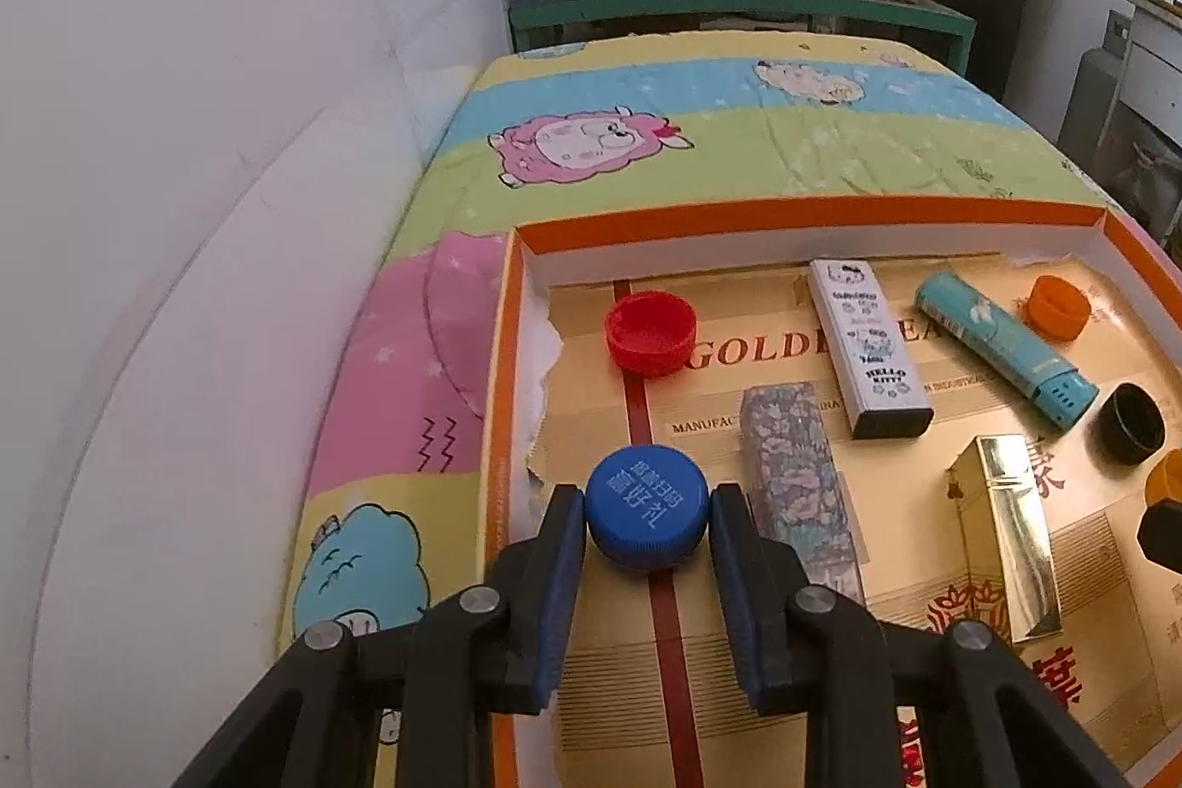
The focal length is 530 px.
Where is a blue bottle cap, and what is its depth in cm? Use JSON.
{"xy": [648, 504], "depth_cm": 11.7}
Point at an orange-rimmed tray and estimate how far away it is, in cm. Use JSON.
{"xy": [793, 212], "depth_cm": 19.0}
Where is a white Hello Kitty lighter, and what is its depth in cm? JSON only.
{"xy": [866, 346], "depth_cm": 15.8}
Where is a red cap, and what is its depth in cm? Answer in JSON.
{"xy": [649, 332], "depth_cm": 17.9}
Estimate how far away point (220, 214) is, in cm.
12.6
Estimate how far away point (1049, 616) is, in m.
0.092
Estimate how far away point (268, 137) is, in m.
0.150
